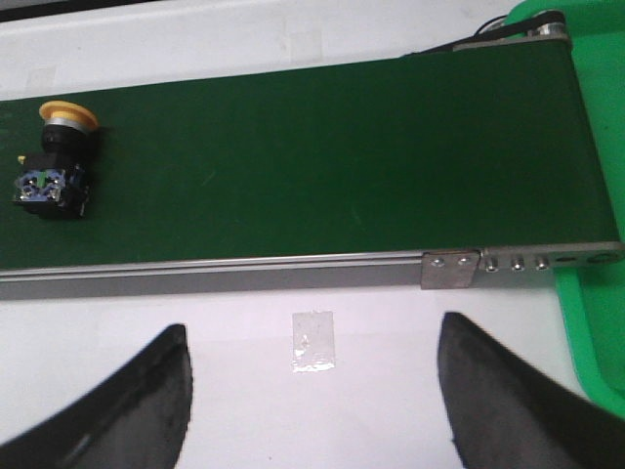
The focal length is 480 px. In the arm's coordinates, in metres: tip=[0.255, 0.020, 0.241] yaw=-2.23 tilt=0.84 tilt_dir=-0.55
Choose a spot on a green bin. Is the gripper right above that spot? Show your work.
Green bin: at (596, 292)
Where the gripper would land: (367, 428)
Gap right in the picture ≈ 0.159 m
Gap up in the picture ≈ 0.080 m
Picture right, in the arm's axes = (cos(yaw), sin(yaw)) = (cos(-2.23), sin(-2.23)) = (-0.612, -0.790)
Picture up, in the arm's axes = (-sin(yaw), cos(yaw)) = (0.790, -0.612)
Move = gap right * picture right + gap up * picture up = 0.159 * (-0.612, -0.790) + 0.080 * (0.790, -0.612) = (-0.034, -0.175) m
Target = tip + move = (0.255, 0.020) + (-0.034, -0.175) = (0.221, -0.155) m
Length of the move = sqrt((-0.034)^2 + (-0.175)^2) = 0.178 m
Lined up (within 0.02 m)? 0.178 >= 0.02, so no
